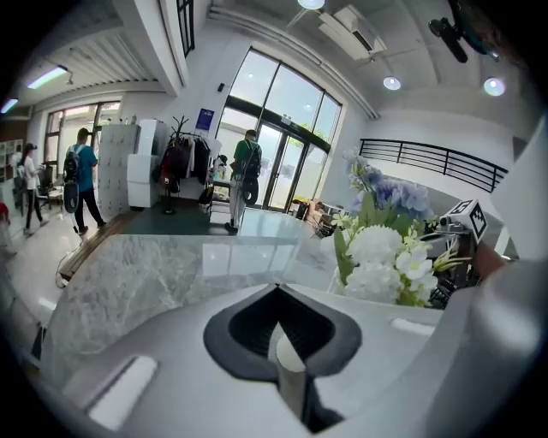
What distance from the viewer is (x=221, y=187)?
8.909 ft

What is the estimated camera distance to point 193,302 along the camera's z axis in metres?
0.258

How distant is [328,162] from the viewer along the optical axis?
3.958 m

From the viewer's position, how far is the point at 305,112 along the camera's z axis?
3.148 m

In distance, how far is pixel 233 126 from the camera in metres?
2.715

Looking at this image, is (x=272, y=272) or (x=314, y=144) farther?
(x=314, y=144)

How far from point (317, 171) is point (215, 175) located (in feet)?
10.769

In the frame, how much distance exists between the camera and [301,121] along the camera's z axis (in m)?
3.226

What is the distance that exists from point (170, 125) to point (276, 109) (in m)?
2.623

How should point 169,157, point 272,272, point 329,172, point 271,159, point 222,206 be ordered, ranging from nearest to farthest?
point 272,272 → point 169,157 → point 222,206 → point 271,159 → point 329,172

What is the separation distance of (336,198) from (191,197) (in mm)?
4680

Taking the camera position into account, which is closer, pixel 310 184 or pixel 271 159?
pixel 271 159

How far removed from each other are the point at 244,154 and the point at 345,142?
390.0 centimetres

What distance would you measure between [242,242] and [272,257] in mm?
157

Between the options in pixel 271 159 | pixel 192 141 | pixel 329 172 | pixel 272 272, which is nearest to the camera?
pixel 272 272

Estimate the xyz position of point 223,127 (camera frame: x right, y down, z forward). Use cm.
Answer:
(-127.2, -228.3, 261.6)

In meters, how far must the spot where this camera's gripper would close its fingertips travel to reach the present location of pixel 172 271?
0.392

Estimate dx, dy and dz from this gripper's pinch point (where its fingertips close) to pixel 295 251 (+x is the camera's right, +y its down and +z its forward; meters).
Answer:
(0.097, 0.104, 0.546)

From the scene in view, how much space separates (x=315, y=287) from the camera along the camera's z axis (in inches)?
17.28

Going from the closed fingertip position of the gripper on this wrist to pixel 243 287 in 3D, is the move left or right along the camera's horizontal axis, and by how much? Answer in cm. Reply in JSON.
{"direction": "left", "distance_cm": 10.5}

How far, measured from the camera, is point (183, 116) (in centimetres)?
157.2

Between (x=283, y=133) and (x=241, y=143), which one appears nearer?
(x=241, y=143)

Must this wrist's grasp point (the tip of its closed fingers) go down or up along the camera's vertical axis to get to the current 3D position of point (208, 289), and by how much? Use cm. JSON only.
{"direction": "down", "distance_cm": 13.8}

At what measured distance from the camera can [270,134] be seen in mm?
3134

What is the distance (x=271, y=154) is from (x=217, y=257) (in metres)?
3.536

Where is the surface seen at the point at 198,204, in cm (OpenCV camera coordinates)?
(-183.4, -37.8, 280.1)

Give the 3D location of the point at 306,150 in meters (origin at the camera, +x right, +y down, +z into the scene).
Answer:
(0.975, -2.168, 3.672)
